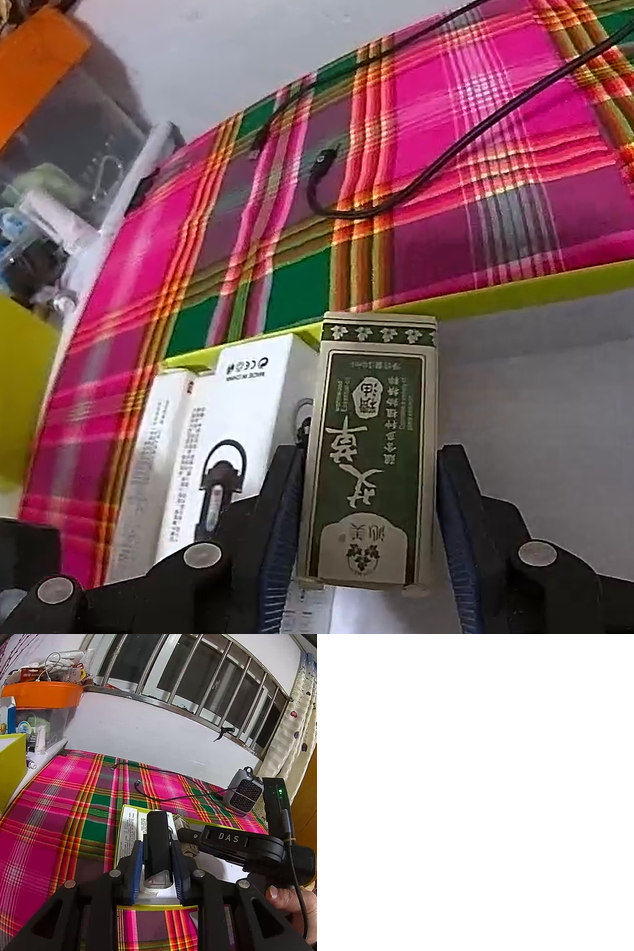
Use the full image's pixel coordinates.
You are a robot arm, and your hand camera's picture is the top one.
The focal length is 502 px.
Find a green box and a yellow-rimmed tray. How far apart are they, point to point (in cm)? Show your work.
Green box: pixel (372, 444), depth: about 11.7 cm
Yellow-rimmed tray: pixel (620, 271), depth: about 11.3 cm
Offset across the image: about 7.4 cm
Depth offset = 11.7 - 11.3 = 0.4 cm
Straight-line distance = sqrt(offset across the image^2 + depth offset^2) = sqrt(7.4^2 + 0.4^2) = 7.4 cm
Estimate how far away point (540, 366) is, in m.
0.143
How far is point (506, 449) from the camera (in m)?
0.136
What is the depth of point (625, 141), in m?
0.171
